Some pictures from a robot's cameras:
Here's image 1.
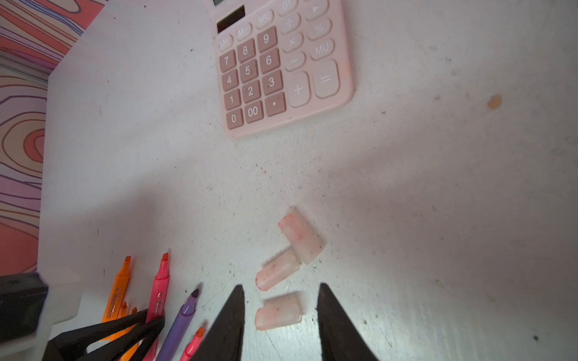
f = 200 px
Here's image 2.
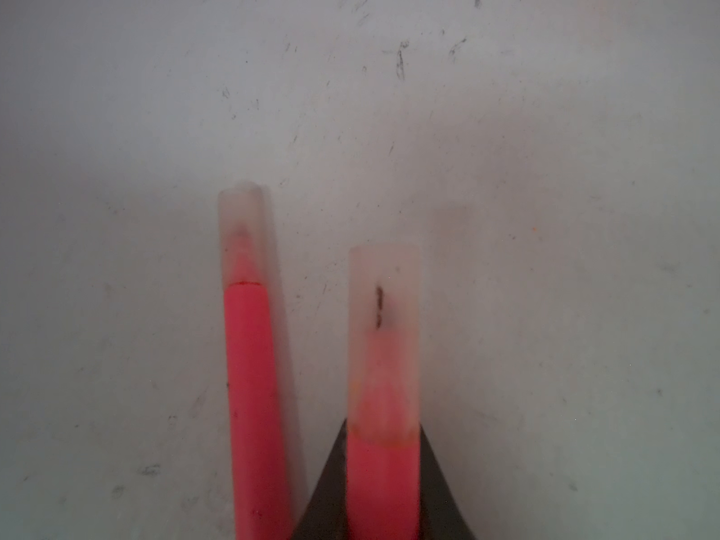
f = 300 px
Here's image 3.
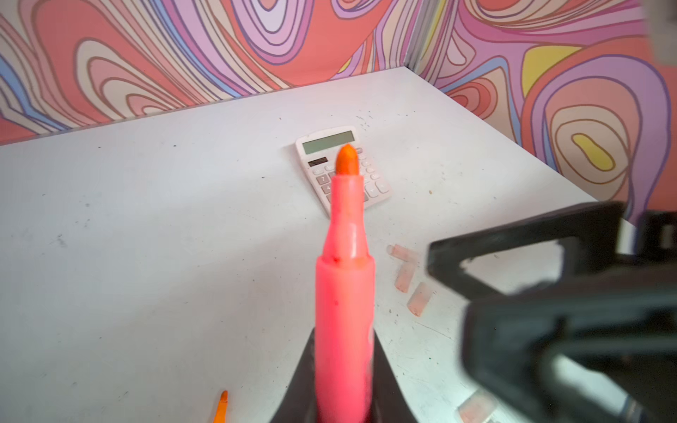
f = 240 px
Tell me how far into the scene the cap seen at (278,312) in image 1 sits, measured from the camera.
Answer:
It's roughly 6.2 inches from the lens.
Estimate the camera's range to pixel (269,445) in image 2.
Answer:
Roughly 3.7 inches.
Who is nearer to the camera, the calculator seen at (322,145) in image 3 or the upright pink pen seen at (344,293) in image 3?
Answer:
The upright pink pen is nearer.
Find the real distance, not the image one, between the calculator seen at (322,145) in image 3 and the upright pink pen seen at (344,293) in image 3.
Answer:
roughly 14.3 inches
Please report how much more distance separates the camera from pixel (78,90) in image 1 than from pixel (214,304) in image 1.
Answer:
8.9 inches more distance.
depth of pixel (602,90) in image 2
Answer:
About 4.9 inches from the camera.
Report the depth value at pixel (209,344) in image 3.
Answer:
I'd estimate 9.5 inches.
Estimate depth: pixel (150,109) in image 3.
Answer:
The camera is 17.9 inches from pixel (150,109) in image 3.
